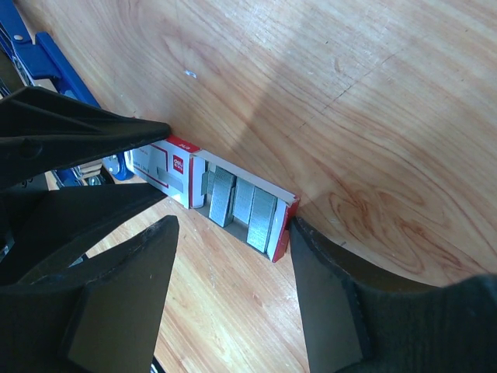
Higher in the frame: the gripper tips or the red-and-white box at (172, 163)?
The red-and-white box at (172, 163)

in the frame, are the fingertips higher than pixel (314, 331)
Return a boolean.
True

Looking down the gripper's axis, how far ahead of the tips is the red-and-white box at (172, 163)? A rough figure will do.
5cm

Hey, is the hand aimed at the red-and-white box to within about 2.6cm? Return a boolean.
False

